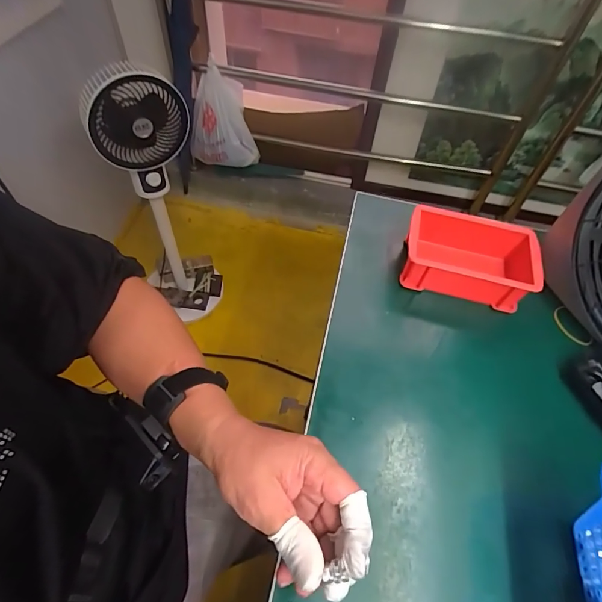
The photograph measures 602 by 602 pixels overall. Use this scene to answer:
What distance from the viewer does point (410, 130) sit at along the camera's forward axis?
1323 millimetres

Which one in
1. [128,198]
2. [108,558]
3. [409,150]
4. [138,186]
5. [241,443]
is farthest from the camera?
[128,198]

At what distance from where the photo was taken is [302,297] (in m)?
1.567

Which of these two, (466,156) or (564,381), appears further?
(466,156)

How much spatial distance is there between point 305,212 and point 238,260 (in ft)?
1.166

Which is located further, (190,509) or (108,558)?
(190,509)

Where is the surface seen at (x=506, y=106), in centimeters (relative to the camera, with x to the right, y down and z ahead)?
(65.1, -61.7, 123.3)

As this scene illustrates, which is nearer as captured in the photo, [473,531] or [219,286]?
[473,531]

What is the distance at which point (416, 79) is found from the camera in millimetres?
1257

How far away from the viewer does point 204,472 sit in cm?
49.5

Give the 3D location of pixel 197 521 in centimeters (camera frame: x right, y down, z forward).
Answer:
(-13.0, 27.6, 48.8)

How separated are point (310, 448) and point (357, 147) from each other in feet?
4.413

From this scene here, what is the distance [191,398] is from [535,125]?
140.5 cm

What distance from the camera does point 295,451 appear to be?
11.00 inches

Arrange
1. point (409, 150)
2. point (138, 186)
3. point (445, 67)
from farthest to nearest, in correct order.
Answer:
point (409, 150) > point (445, 67) > point (138, 186)

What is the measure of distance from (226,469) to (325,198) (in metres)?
1.469

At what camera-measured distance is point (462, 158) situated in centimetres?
139.7

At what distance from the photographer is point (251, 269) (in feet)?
5.394

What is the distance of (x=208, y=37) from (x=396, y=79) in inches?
30.05

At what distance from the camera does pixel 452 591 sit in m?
0.308

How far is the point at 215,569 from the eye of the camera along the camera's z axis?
468 mm

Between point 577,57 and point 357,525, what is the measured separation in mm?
1440

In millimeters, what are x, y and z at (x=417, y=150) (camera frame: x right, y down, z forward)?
(412, -531, 1376)
